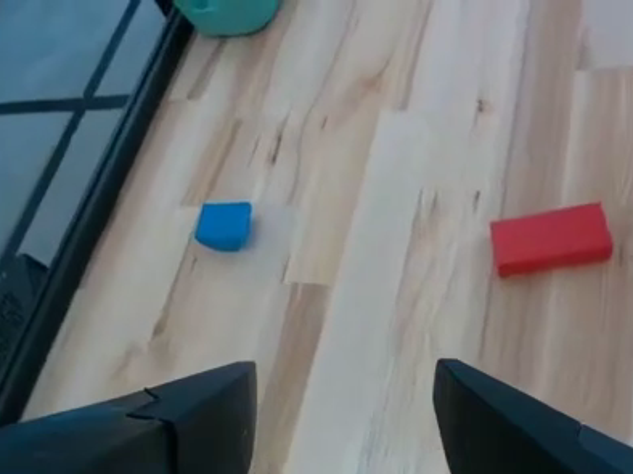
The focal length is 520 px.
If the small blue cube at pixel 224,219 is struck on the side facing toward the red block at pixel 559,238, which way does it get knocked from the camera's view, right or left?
left
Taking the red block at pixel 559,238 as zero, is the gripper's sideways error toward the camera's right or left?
left
